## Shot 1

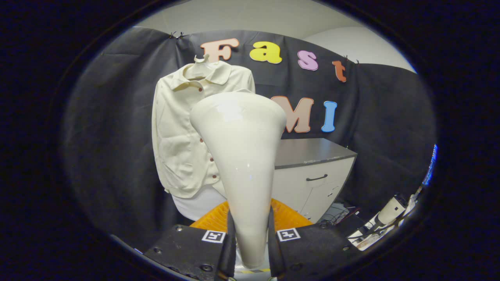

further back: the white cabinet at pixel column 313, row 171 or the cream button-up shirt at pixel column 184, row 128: The white cabinet.
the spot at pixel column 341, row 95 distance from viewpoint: 81.5 centimetres.
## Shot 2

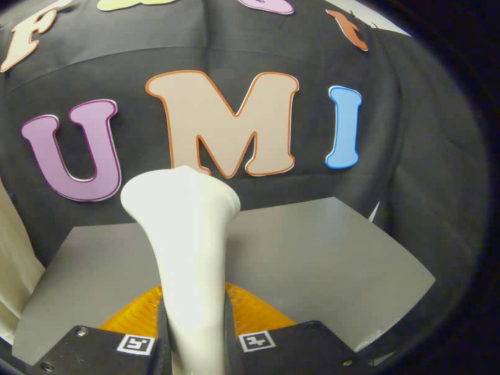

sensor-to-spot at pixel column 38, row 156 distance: 26.4 centimetres.
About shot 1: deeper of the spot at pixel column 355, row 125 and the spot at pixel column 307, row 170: The spot at pixel column 355, row 125.
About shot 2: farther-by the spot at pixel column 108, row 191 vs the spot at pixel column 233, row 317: 29.2 centimetres.
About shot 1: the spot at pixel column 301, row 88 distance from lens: 76.7 centimetres.
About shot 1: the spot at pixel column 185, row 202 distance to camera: 45.5 centimetres.
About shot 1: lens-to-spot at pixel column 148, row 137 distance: 46.0 centimetres.
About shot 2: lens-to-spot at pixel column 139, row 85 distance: 30.1 centimetres.
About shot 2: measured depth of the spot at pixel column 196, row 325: 7.9 centimetres.
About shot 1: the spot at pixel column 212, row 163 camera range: 42.4 centimetres.
